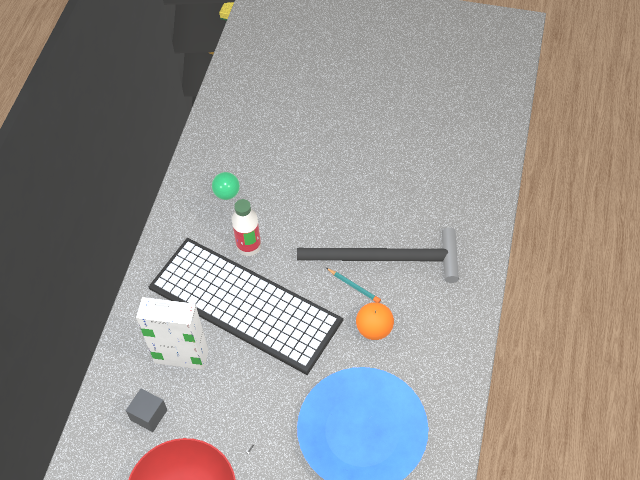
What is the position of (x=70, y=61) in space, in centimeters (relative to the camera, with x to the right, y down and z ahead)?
(-52.9, -37.9, 198.2)

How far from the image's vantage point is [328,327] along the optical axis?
173.4 cm

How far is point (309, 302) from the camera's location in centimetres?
176.6

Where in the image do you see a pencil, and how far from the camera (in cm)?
[355,286], 178.8 cm

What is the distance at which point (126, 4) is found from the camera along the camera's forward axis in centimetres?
222.3

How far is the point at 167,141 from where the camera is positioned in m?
2.705

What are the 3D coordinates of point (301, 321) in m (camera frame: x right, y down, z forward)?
(-0.034, 0.152, 1.742)

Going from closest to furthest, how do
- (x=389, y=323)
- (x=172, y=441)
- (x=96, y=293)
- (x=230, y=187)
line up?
(x=172, y=441) < (x=389, y=323) < (x=230, y=187) < (x=96, y=293)

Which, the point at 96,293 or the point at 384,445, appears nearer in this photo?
the point at 384,445

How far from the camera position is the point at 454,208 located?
1.890 metres

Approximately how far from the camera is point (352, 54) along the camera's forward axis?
83.53 inches

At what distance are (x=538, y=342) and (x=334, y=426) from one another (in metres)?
1.182

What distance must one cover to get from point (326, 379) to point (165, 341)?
294 mm

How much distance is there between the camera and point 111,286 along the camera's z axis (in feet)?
8.113

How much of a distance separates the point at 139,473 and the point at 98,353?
0.264m

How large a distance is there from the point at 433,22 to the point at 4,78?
5.705 feet

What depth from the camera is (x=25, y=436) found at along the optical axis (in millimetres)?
2110

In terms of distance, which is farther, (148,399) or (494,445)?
(494,445)

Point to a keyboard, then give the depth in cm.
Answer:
(248, 305), 176.3 cm
